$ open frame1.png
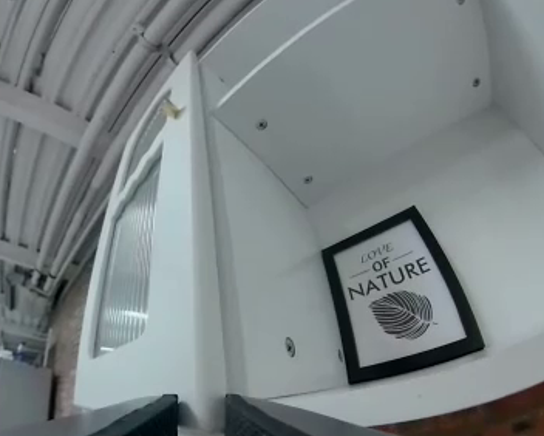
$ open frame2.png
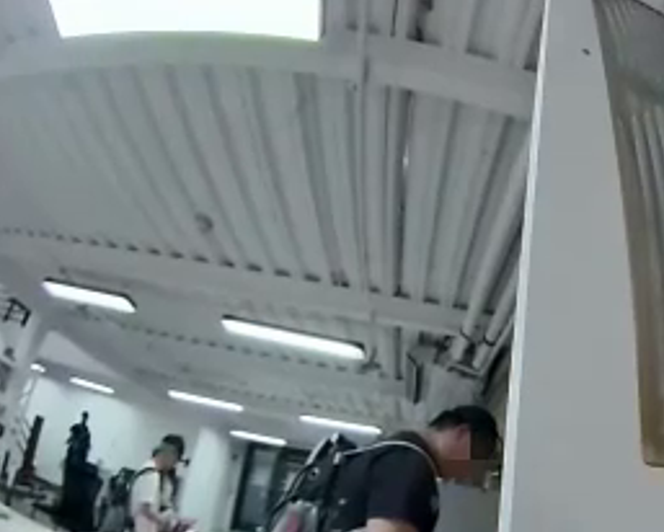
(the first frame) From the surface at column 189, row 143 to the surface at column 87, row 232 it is one hundred eighty-two centimetres.
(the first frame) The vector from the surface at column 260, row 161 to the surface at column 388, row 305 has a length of twenty-five centimetres.
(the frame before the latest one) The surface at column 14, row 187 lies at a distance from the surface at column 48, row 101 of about ninety-eight centimetres.
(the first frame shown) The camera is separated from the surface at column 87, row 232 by one hundred forty-three centimetres.
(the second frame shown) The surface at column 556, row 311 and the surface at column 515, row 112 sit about one hundred fifty-three centimetres from each other.
